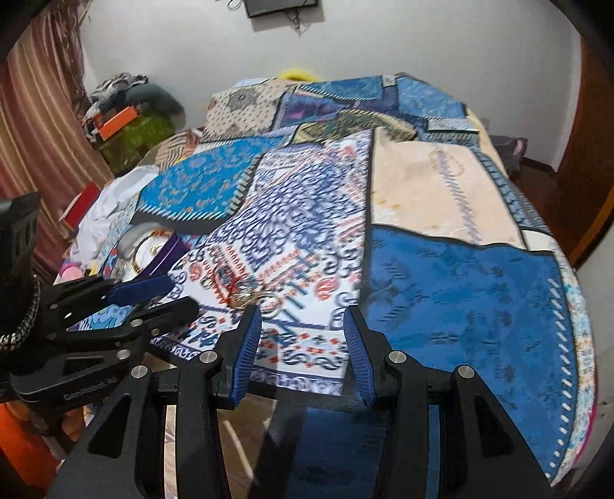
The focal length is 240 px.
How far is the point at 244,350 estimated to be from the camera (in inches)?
3.40

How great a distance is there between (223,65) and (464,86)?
4.960 feet

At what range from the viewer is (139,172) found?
2.727 ft

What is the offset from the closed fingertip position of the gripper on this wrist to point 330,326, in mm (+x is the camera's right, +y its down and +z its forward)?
(17, 5, 3)

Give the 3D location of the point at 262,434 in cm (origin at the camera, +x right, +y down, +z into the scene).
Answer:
(-1.6, 7.9, 8.1)

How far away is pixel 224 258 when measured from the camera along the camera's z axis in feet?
0.605

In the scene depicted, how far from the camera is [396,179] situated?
229mm

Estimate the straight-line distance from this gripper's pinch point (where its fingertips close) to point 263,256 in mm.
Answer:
64

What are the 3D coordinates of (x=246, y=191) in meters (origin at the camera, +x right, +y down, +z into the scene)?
(-0.070, -0.082, 0.299)

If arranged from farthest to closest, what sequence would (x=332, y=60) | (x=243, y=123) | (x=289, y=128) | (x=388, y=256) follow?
(x=332, y=60) → (x=243, y=123) → (x=289, y=128) → (x=388, y=256)

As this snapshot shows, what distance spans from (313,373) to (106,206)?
92.5 cm

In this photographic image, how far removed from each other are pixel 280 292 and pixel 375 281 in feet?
0.207

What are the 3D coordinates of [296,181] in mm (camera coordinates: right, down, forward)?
(-3, -68, 215)

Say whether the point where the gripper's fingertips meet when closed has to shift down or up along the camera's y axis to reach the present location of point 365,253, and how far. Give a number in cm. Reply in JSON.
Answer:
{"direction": "up", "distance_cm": 3.7}

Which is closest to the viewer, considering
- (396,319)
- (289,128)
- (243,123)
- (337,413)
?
(337,413)

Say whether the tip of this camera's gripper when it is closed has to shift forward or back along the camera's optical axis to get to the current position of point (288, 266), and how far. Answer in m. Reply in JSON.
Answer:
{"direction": "forward", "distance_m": 0.038}

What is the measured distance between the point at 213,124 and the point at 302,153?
1.431 ft

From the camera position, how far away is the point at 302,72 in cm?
111.3

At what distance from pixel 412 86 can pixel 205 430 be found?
0.811 metres

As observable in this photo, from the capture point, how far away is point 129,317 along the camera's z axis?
11.3 cm

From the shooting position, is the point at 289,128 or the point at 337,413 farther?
the point at 289,128

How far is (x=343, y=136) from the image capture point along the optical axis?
38.4cm

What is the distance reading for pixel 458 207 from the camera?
0.639 ft

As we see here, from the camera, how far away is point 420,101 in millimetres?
488

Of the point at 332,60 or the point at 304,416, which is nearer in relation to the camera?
the point at 304,416

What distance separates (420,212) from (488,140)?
49.9 centimetres

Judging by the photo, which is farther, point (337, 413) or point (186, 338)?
point (186, 338)
